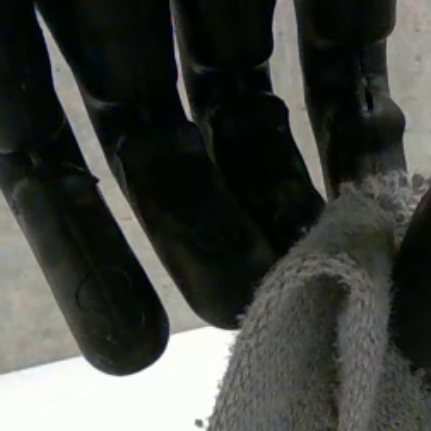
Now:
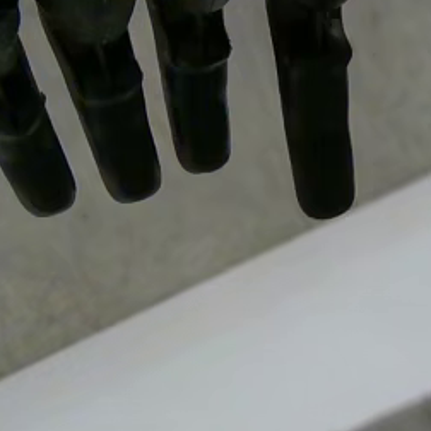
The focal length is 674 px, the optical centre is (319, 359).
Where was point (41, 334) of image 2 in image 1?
[35, 344]
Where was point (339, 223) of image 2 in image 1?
hidden
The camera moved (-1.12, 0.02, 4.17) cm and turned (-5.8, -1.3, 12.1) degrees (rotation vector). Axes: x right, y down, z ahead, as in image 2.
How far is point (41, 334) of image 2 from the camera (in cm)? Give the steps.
In image 1: (35, 344)
Lens distortion: small
Corrected for the turn = (35, 344) rotated by (5.8, 1.3, -12.1) degrees = (48, 334)
Parallax in x = 48 − 41 = 7 px, too small to triangulate
Depth ≈ 60.3 cm
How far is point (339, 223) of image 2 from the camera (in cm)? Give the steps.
In image 1: hidden, so can't triangulate
Depth ≈ 68.8 cm
